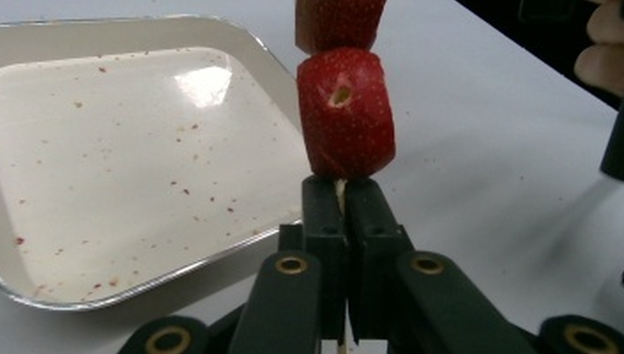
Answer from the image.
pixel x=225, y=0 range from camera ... 29.1 centimetres
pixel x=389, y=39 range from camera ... 33.5 centimetres
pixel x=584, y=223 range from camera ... 24.2 centimetres
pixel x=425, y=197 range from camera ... 21.3 centimetres
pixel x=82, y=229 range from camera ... 13.7 centimetres
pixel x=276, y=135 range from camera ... 20.3 centimetres
